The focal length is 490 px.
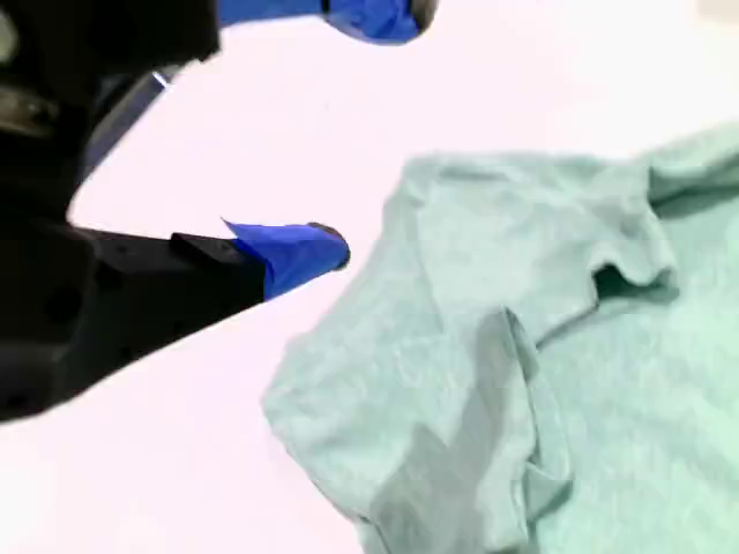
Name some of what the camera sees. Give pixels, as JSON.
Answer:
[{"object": "t-shirt", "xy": [555, 380]}]

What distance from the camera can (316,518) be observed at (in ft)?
0.612
